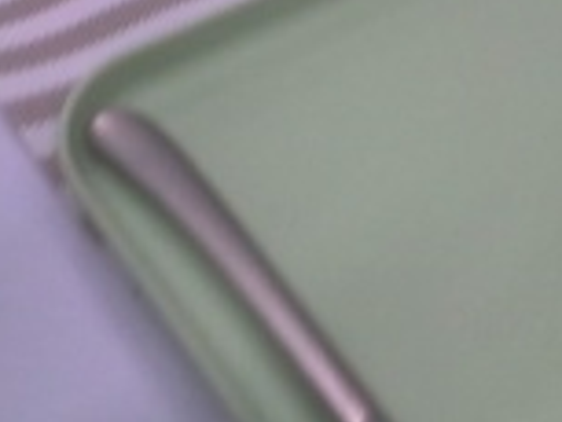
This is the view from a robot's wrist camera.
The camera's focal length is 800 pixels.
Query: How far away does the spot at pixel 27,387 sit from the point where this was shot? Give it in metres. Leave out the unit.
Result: 0.176
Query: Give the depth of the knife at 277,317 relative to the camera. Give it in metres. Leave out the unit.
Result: 0.187
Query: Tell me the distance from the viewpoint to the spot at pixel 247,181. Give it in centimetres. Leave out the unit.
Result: 20.9
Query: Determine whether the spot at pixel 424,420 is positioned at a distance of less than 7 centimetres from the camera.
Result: no
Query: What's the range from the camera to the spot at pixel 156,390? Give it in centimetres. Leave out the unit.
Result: 17.8
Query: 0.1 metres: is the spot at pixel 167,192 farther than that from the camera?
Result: yes
